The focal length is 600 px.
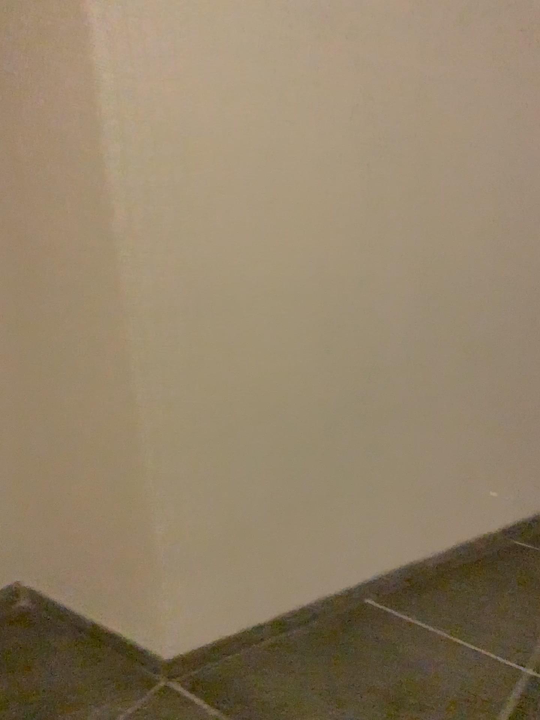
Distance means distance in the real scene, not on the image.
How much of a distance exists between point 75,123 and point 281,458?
0.96 metres

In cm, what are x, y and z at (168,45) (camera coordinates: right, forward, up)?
(-21, 126, 65)

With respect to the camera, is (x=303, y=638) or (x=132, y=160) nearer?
(x=132, y=160)

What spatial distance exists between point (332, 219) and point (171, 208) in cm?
43

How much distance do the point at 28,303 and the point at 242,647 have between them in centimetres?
110

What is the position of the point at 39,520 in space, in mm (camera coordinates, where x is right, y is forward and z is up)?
(-665, 1736, -488)

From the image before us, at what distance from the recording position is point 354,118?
1503 millimetres

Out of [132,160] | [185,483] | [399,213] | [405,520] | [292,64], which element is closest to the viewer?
[132,160]

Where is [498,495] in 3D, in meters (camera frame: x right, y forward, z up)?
(0.77, 2.01, -0.48)

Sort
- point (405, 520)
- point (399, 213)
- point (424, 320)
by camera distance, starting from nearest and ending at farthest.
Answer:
1. point (399, 213)
2. point (424, 320)
3. point (405, 520)

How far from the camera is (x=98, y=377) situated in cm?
146

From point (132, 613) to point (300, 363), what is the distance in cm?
84

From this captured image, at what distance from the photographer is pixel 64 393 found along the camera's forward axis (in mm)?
1557

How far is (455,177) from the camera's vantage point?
1.69 meters

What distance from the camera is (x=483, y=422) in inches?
75.6

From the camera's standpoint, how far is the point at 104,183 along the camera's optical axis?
1297mm

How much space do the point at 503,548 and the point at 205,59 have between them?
5.80 feet

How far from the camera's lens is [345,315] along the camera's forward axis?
1615 millimetres

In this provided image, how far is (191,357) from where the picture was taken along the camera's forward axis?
144 cm

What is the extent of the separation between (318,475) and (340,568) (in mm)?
342

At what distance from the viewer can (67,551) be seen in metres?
1.72

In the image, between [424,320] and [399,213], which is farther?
[424,320]

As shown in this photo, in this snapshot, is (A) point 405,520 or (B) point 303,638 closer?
(B) point 303,638
